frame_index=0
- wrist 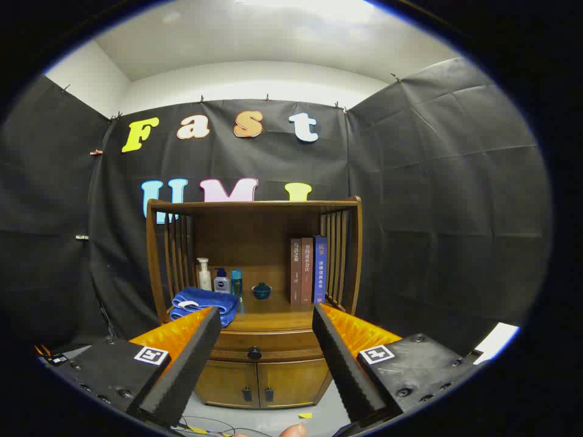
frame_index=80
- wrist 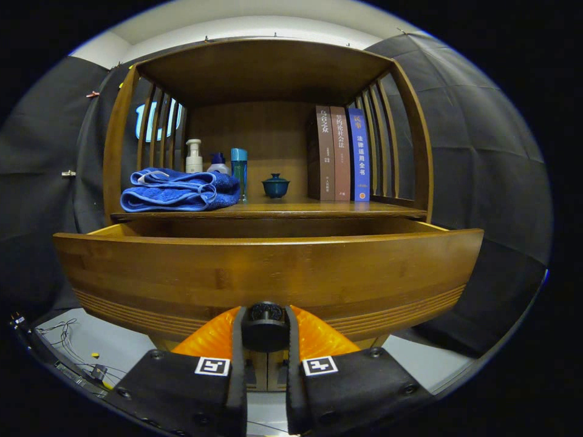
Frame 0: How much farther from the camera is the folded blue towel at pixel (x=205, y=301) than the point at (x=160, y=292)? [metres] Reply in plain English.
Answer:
By about 0.074 m.
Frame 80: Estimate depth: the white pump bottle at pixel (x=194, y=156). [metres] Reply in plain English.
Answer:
About 0.434 m from the camera.
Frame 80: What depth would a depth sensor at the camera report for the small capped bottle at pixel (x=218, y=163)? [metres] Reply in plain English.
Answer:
I'd say 0.468 m.
